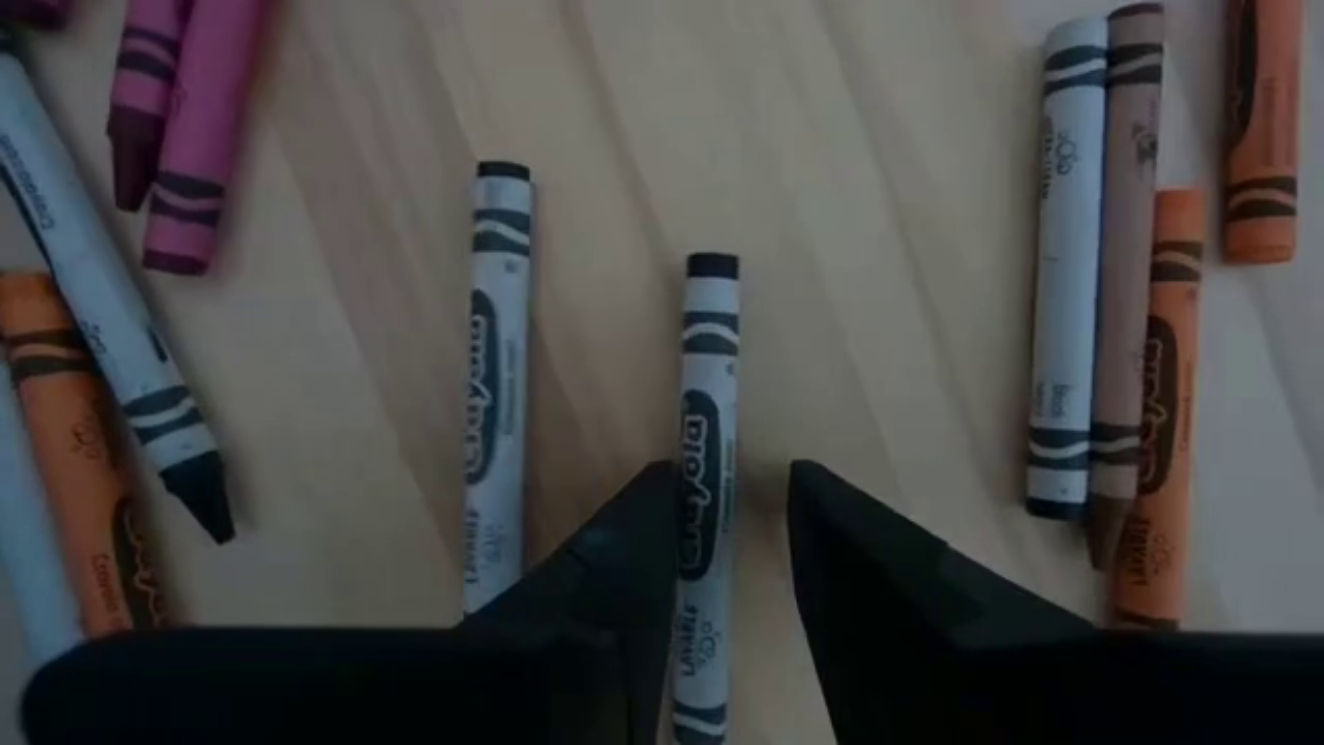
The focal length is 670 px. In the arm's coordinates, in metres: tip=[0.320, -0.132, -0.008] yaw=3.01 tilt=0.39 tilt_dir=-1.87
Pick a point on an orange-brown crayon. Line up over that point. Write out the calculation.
Orange-brown crayon: at (52, 369)
Where the gripper would land: (733, 490)
Error right in the image ≈ -0.097 m
Error up in the image ≈ 0.018 m
Image right, in the arm's axes = (cos(yaw), sin(yaw)) = (cos(3.01), sin(3.01)) = (-0.991, 0.131)
Image up, in the arm's axes = (-sin(yaw), cos(yaw)) = (-0.131, -0.991)
Move = error right × image right + error up × image up = -0.097 × (-0.991, 0.131) + 0.018 × (-0.131, -0.991) = (0.094, -0.031) m
New position = tip + move = (0.320, -0.132) + (0.094, -0.031) = (0.414, -0.163) m
Distance to move = √(0.094² + (-0.031)²) = 0.099 m
Lined up before the move (within 0.02 m)? 0.099 ≥ 0.02, so no
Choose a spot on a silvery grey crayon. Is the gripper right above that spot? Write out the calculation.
Silvery grey crayon: at (1078, 40)
Where the gripper would land: (733, 490)
Error right in the image ≈ 0.052 m
Error up in the image ≈ 0.070 m
Image right, in the arm's axes = (cos(yaw), sin(yaw)) = (cos(3.01), sin(3.01)) = (-0.991, 0.131)
Image up, in the arm's axes = (-sin(yaw), cos(yaw)) = (-0.131, -0.991)
Move = error right × image right + error up × image up = 0.052 × (-0.991, 0.131) + 0.070 × (-0.131, -0.991) = (-0.061, -0.063) m
New position = tip + move = (0.320, -0.132) + (-0.061, -0.063) = (0.259, -0.195) m
Distance to move = √((-0.061)² + (-0.063)²) = 0.088 m
Lined up (within 0.02 m)? 0.088 ≥ 0.02, so no
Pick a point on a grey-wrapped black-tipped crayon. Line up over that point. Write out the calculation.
Grey-wrapped black-tipped crayon: at (104, 299)
Where the gripper would land: (733, 490)
Error right in the image ≈ -0.091 m
Error up in the image ≈ 0.028 m
Image right, in the arm's axes = (cos(yaw), sin(yaw)) = (cos(3.01), sin(3.01)) = (-0.991, 0.131)
Image up, in the arm's axes = (-sin(yaw), cos(yaw)) = (-0.131, -0.991)
Move = error right × image right + error up × image up = -0.091 × (-0.991, 0.131) + 0.028 × (-0.131, -0.991) = (0.087, -0.040) m
New position = tip + move = (0.320, -0.132) + (0.087, -0.040) = (0.407, -0.172) m
Distance to move = √(0.087² + (-0.040)²) = 0.096 m
Lined up before the move (within 0.02 m)? 0.096 ≥ 0.02, so no
